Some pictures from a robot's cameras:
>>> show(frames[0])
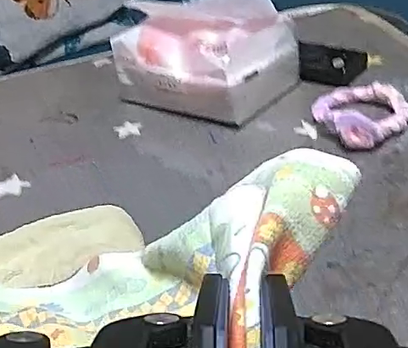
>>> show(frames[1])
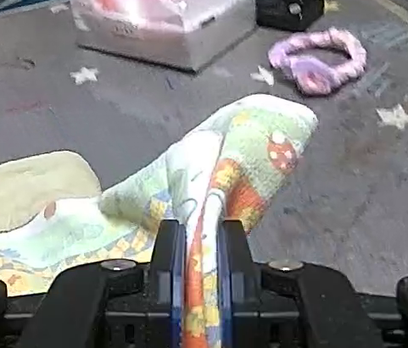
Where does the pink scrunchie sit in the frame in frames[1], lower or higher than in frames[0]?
higher
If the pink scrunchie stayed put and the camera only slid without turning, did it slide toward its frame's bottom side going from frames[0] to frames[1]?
yes
